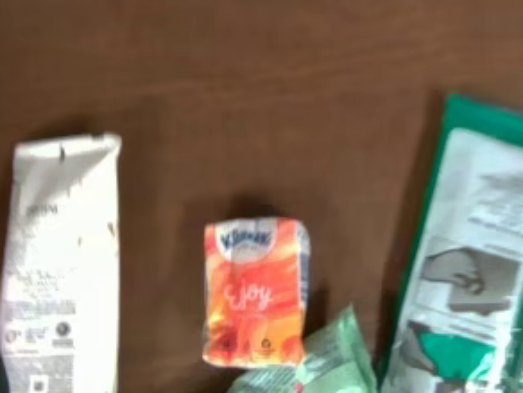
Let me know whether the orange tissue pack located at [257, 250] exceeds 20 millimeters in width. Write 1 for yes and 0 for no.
1
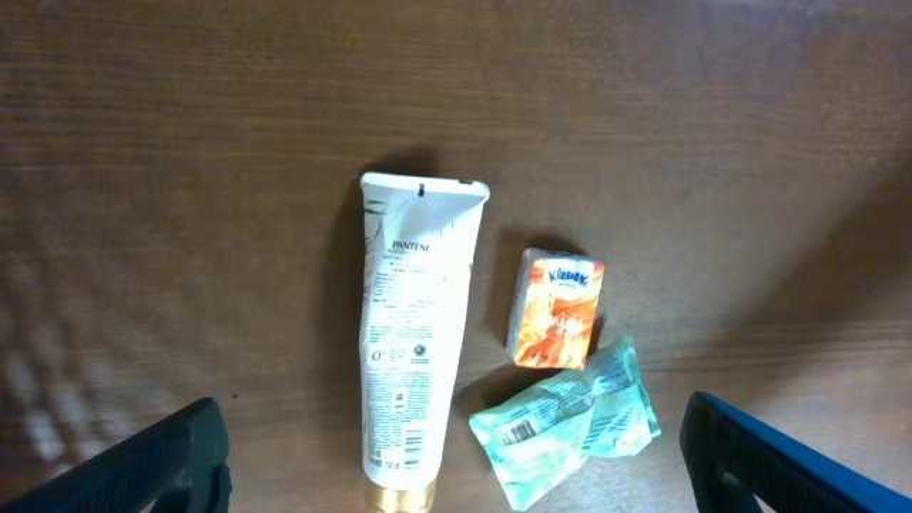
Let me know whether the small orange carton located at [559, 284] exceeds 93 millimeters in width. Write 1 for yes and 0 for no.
0
